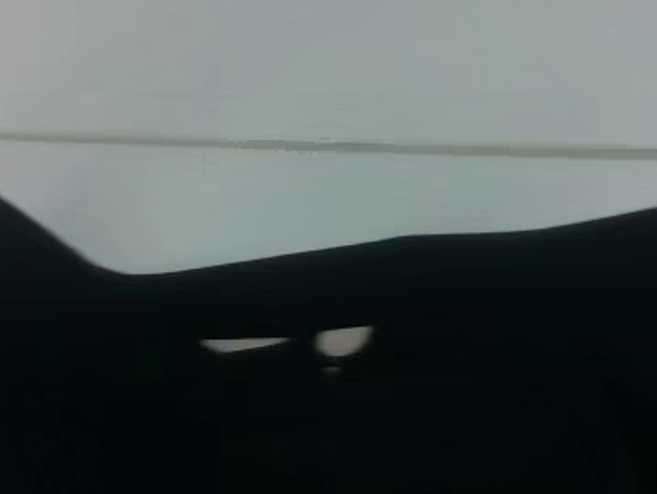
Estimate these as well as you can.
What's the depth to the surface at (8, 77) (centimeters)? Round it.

43 centimeters

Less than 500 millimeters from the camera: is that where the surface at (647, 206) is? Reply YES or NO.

YES

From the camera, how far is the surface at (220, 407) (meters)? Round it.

0.29 meters

